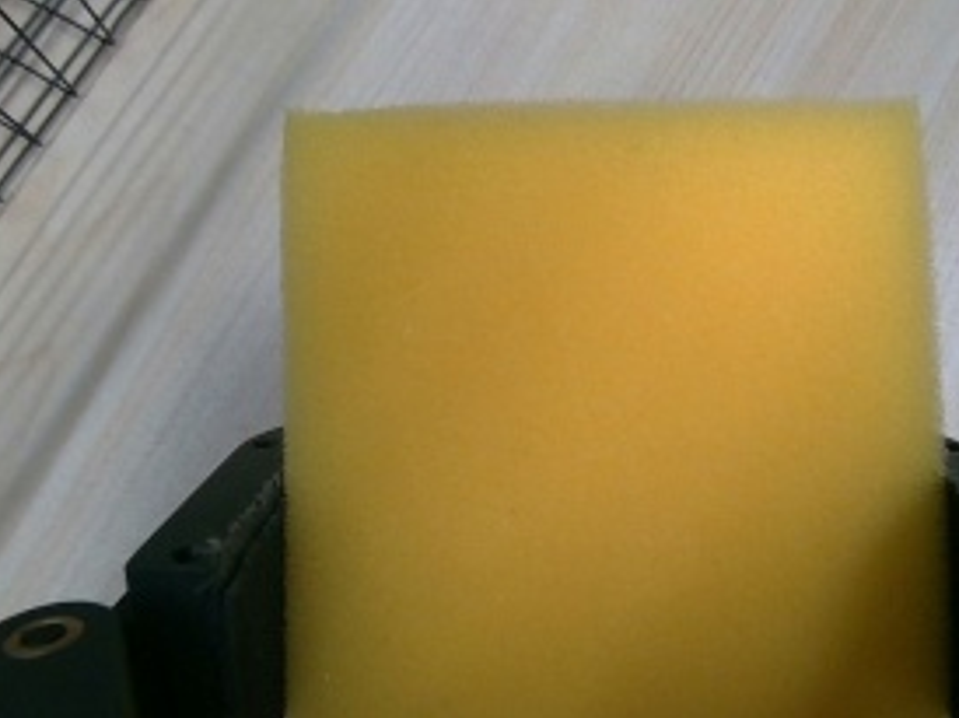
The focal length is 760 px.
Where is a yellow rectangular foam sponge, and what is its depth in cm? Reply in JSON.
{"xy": [614, 429], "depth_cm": 7.4}
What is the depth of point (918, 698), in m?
0.079
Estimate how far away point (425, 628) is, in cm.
7.4
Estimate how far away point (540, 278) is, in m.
0.074
